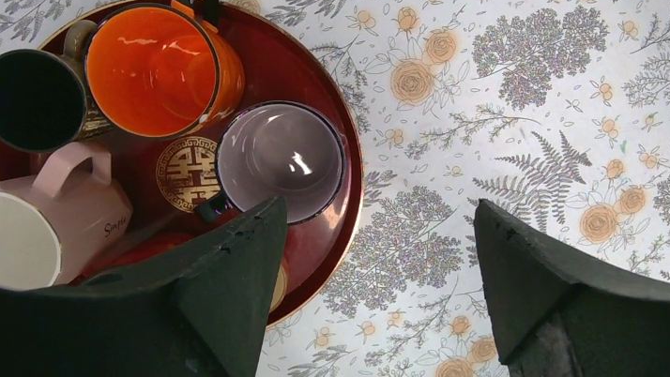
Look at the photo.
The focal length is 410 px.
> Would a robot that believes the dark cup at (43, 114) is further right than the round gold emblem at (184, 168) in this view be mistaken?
Yes.
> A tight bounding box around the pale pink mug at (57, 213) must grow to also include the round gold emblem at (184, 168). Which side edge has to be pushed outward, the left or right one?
Right.
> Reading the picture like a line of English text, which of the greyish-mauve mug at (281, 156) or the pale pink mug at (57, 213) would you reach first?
The pale pink mug.
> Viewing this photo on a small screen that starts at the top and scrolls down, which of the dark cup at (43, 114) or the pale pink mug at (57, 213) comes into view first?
The dark cup.
